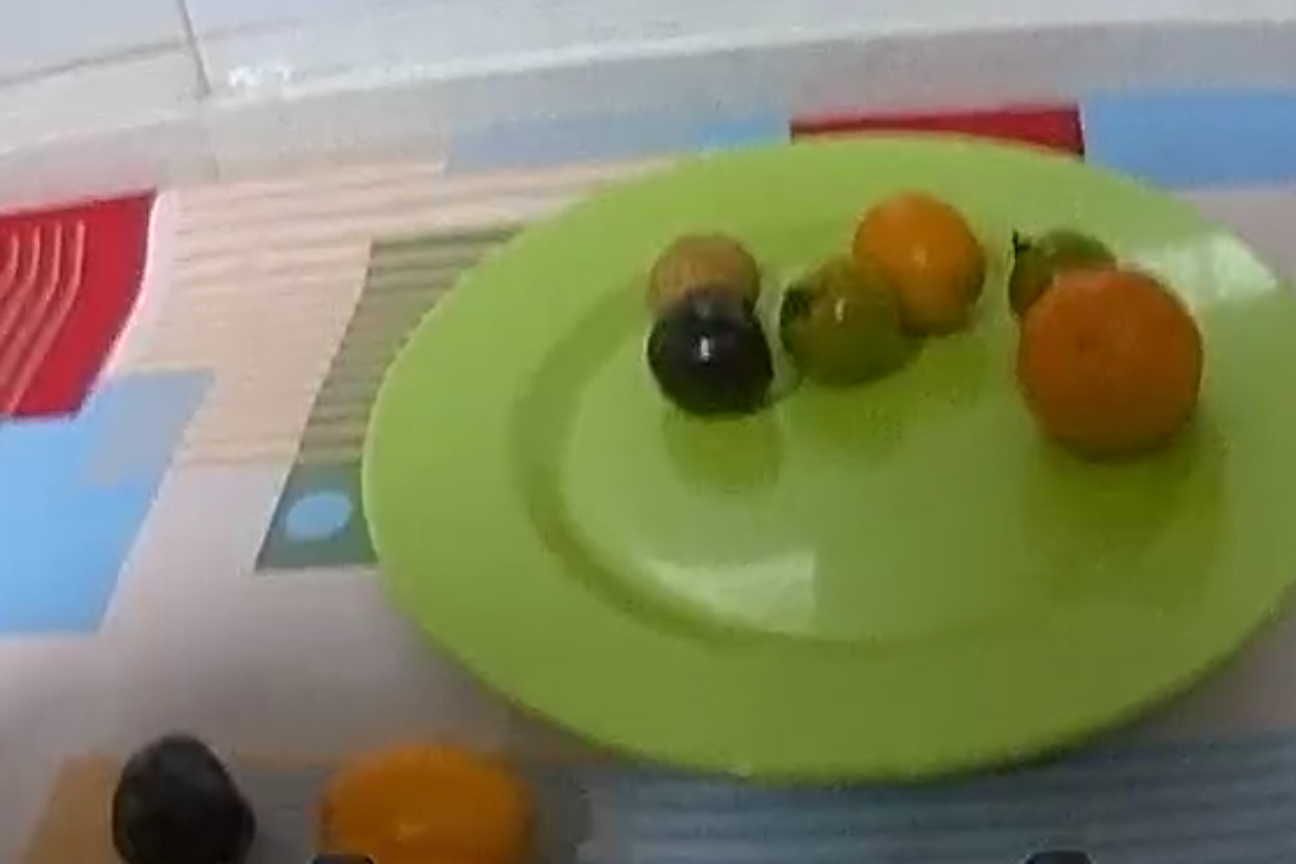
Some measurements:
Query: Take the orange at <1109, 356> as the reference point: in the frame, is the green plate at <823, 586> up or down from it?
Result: Down
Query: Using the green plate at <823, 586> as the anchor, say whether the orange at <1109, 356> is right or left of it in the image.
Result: Right
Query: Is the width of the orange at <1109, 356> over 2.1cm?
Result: Yes
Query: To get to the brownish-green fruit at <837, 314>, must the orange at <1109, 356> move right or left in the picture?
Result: Left
